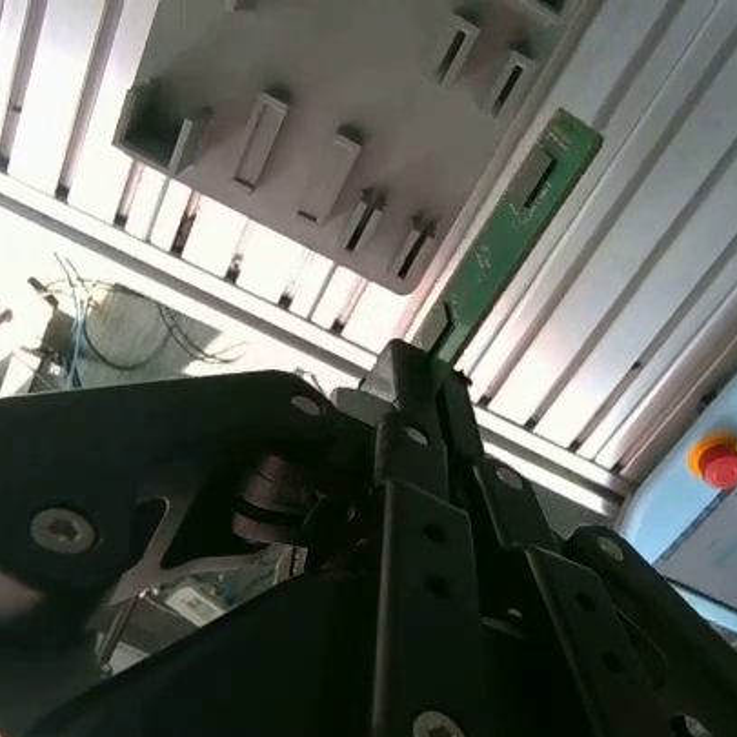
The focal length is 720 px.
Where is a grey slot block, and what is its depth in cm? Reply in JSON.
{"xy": [330, 171], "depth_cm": 43.4}
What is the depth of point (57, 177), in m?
0.459
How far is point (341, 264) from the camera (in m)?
0.472
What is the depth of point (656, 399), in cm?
51.9
